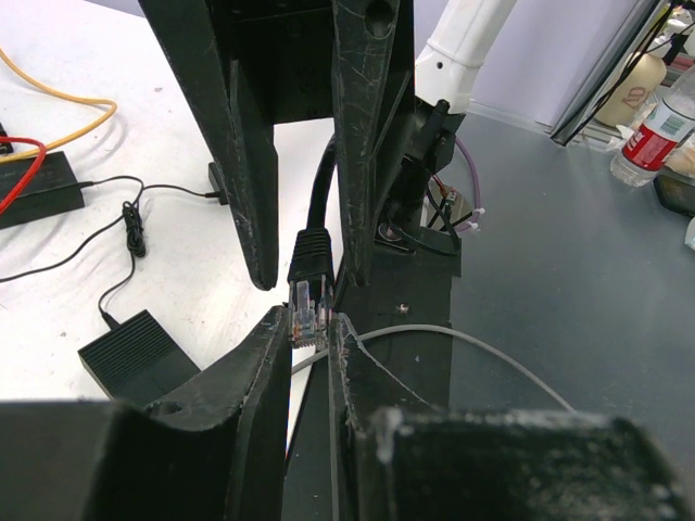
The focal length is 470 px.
[request] Estimate, in the real 3D scene, the distance from the black adapter at pixel (48, 197) to the spot at pixel (682, 439). (Unit: meters) No need to be exact. Answer in JSON.
[reply] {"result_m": 0.69}
[request] Can you measure the black power brick at pixel (134, 353) to the plug at pixel (307, 312) (meters)? No need to be exact. Answer in JSON.
[reply] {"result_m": 0.31}
[request] Tell me which of the plug at pixel (307, 312) and the black adapter at pixel (48, 197) sits nearer to the lens. Answer in JSON.
[reply] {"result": "plug"}
